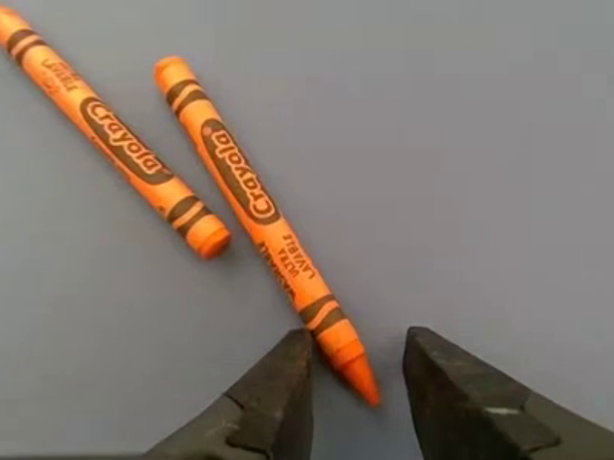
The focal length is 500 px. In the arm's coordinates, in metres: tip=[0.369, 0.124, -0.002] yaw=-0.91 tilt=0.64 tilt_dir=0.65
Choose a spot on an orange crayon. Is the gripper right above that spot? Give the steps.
Orange crayon: pixel (269, 229)
Where the gripper would land: (359, 362)
Gap right in the image ≈ -0.020 m
Gap up in the image ≈ 0.028 m
Image right, in the arm's axes = (cos(yaw), sin(yaw)) = (cos(-0.91), sin(-0.91)) = (0.614, -0.790)
Image up, in the arm's axes = (-sin(yaw), cos(yaw)) = (0.790, 0.614)
Move = gap right × image right + gap up × image up = -0.020 × (0.614, -0.790) + 0.028 × (0.790, 0.614) = (0.010, 0.033) m
Target = tip + move = (0.369, 0.124) + (0.010, 0.033) = (0.379, 0.157) m
Distance to move = √(0.010² + 0.033²) = 0.034 m
Lined up (within 0.02 m)? 0.034 ≥ 0.02, so no
